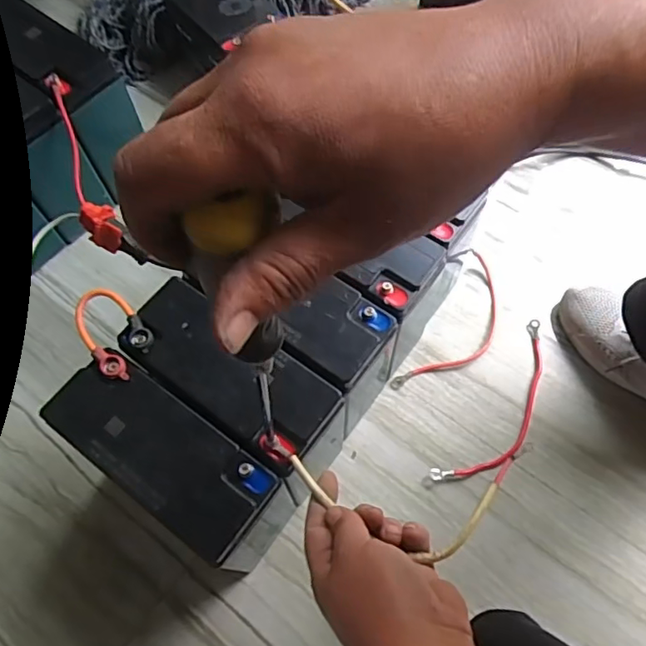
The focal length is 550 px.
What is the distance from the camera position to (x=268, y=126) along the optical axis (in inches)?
5.93

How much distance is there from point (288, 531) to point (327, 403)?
19.9 cm

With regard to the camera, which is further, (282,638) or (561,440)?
(561,440)

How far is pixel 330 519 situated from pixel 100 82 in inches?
20.57

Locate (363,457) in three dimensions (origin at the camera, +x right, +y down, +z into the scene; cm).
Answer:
(4.3, 14.2, 58.5)

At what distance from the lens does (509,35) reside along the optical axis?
16.3 cm

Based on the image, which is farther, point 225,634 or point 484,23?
point 225,634

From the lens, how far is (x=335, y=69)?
154mm

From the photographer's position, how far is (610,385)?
60.7cm

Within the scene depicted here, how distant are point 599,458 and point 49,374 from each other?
0.609 m

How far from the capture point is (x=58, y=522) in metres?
0.558

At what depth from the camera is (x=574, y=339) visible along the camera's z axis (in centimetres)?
61.6

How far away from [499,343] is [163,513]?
41.6 centimetres

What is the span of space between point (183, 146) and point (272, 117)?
27 mm

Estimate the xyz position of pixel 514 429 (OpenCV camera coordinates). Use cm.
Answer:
(20.5, 11.4, 59.4)

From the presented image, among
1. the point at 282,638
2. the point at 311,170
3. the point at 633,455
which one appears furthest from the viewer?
the point at 633,455

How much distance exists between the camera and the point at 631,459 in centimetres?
57.5

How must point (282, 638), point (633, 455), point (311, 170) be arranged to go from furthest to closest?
1. point (633, 455)
2. point (282, 638)
3. point (311, 170)

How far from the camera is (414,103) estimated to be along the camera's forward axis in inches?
6.07

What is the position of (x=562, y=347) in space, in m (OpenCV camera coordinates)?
(0.273, 0.028, 0.631)

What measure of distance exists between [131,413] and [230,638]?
0.821 ft

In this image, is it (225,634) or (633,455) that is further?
(633,455)

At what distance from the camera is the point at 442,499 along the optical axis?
56.4 cm
